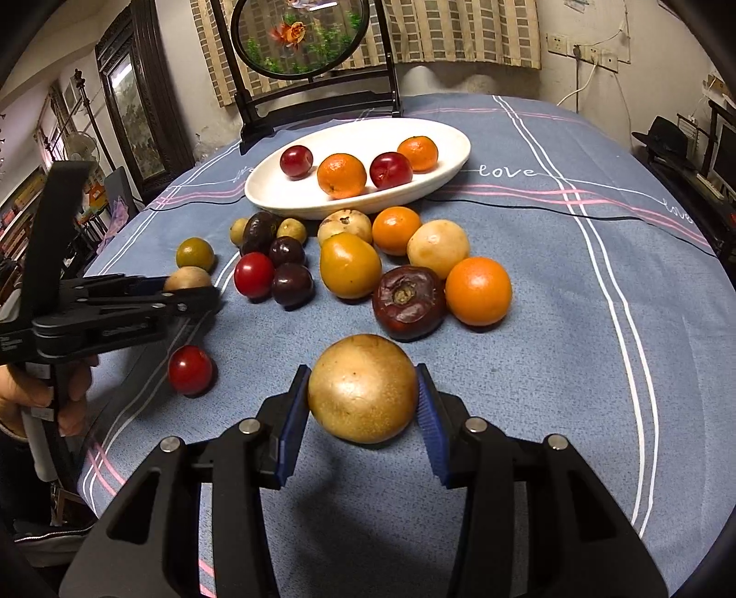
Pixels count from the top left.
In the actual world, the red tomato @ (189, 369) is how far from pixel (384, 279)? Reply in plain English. Around 128 millimeters, point to point.
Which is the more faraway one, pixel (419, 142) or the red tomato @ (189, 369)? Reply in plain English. Probably pixel (419, 142).
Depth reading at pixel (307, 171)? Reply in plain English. Somewhere near 317 millimeters.
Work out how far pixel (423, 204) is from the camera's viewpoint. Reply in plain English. About 238 millimeters from the camera.
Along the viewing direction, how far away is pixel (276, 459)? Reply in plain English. 64 millimeters.
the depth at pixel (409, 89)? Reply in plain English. Somewhere near 919 millimeters.
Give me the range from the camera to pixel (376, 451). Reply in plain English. About 115 millimeters from the camera.
